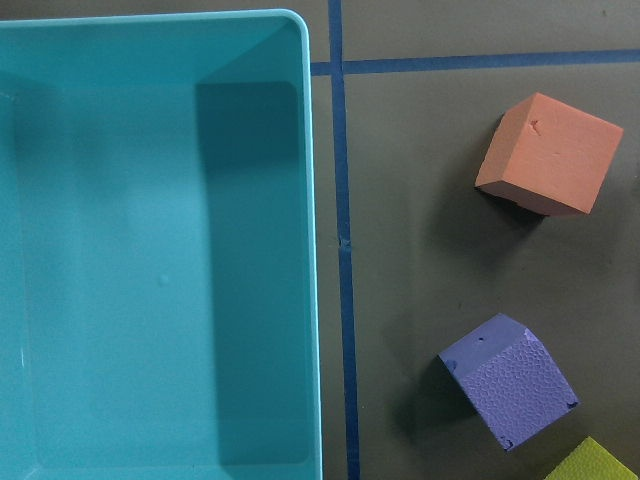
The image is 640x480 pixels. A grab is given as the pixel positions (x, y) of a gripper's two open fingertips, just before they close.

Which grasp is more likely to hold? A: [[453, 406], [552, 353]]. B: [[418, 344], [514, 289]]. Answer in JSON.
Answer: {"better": "A", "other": "misses"}

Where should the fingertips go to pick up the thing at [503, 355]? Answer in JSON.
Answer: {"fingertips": [[455, 409], [548, 344]]}

